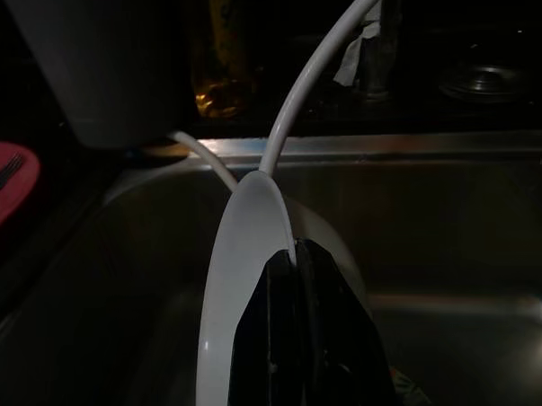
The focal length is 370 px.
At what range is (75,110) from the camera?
315mm

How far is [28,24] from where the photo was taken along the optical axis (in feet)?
0.891

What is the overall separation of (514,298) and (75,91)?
0.491 meters

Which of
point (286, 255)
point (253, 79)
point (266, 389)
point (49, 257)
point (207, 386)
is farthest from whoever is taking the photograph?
point (253, 79)

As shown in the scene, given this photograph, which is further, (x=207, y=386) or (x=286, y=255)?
(x=207, y=386)

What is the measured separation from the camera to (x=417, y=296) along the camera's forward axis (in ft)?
1.369

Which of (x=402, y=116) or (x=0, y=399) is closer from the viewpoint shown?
(x=0, y=399)

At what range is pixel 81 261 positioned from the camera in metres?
0.310

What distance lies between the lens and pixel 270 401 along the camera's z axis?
2.43 inches

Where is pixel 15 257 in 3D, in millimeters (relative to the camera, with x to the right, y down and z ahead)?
(-190, 41, 265)

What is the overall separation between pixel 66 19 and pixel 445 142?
12.79 inches

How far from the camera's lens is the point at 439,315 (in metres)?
0.407

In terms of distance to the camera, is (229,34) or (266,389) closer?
(266,389)

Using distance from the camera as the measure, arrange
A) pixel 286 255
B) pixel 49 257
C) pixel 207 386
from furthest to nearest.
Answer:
pixel 49 257
pixel 207 386
pixel 286 255

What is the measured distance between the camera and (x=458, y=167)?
0.313 metres

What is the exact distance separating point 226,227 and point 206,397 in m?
0.100

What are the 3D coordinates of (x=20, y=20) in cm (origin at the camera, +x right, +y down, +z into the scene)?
(-19.2, -13.9, 27.1)

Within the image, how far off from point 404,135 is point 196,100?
0.679 feet

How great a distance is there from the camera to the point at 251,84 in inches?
15.40

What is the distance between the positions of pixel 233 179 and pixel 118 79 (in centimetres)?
13.2

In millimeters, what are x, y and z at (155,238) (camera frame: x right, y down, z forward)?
(-124, 37, 385)

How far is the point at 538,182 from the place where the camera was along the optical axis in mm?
313

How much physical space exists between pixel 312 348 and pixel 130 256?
34.3 cm
